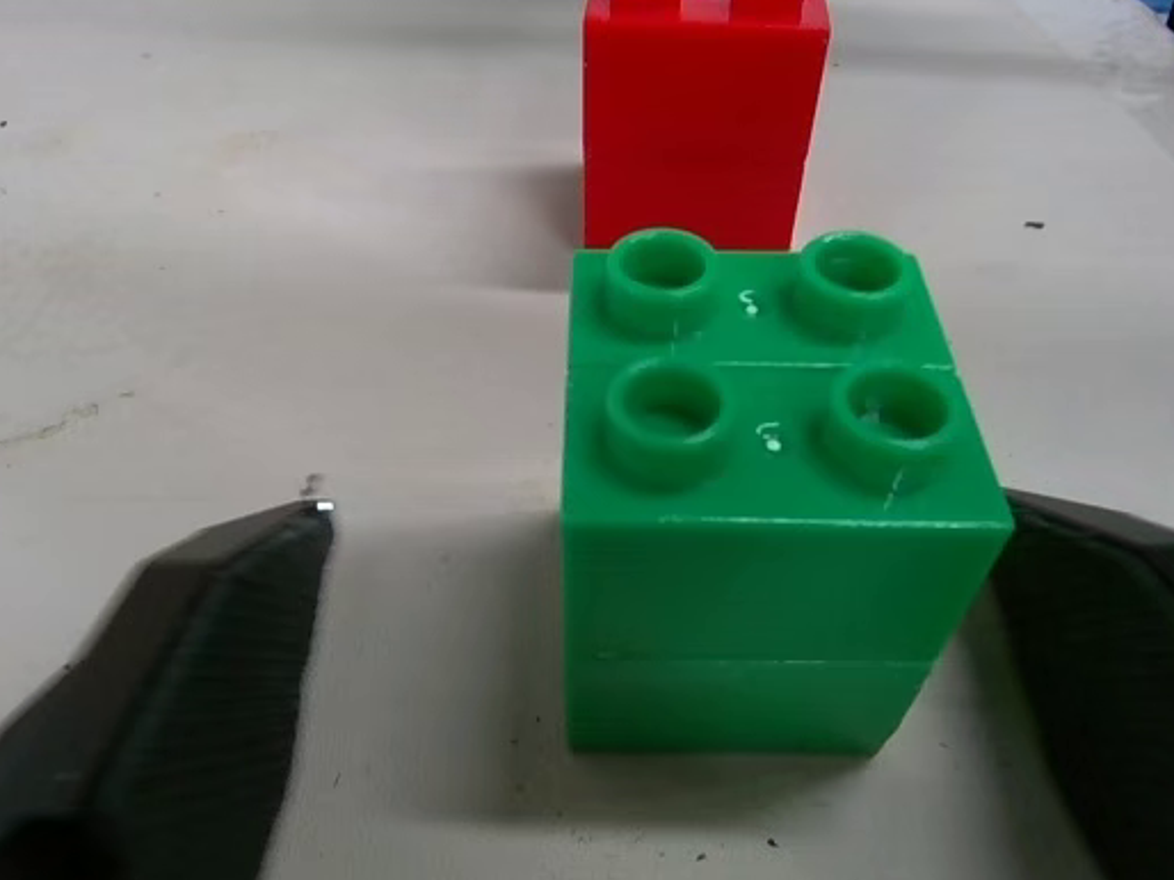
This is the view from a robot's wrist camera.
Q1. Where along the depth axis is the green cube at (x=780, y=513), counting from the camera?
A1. around 2.6 inches

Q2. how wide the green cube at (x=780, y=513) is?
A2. around 1.3 inches

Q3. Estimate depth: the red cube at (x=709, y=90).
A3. around 4.6 inches

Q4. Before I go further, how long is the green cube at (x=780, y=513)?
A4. around 1.9 inches

